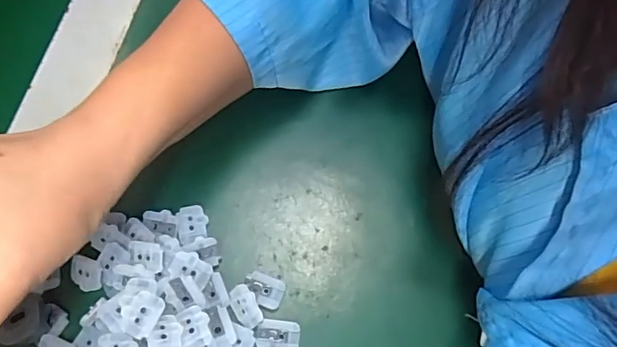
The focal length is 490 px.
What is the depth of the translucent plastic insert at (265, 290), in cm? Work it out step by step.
Edge pixels: (245, 280), (284, 295)
True size ≈ 2.2 cm
Size in the image = √((284 − 245)² + (295 − 280)²) = 42 px
Distance from the camera = focal length × true size ÷ size in the image = 490 × 2.2 ÷ 42 = 25.7 cm
